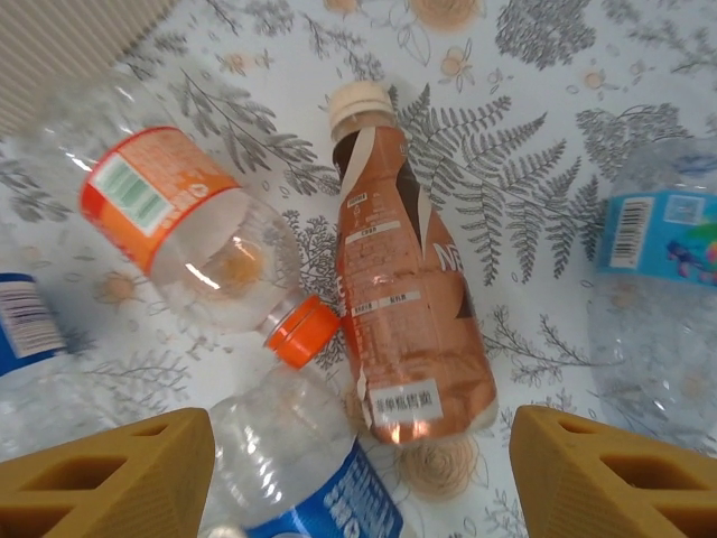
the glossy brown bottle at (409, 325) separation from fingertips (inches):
3
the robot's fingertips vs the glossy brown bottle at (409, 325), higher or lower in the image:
lower
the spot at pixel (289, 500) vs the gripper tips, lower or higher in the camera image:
lower
